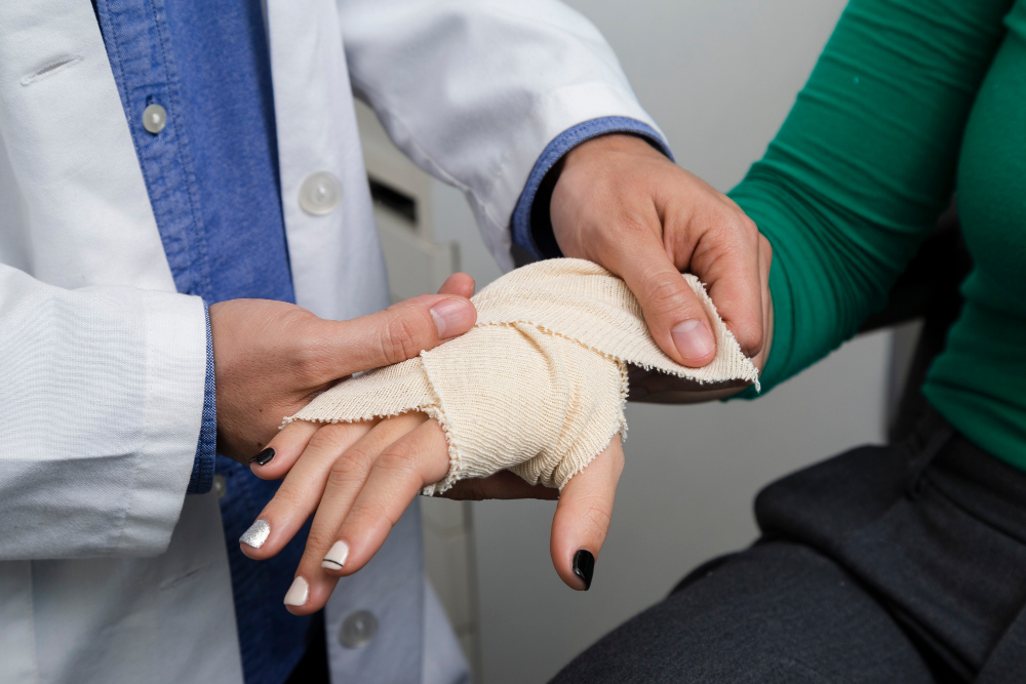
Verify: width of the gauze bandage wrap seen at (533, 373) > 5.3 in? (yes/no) No
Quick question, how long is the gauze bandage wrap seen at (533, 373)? 6.9 in
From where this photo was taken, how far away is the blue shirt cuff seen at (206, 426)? 16.1 in
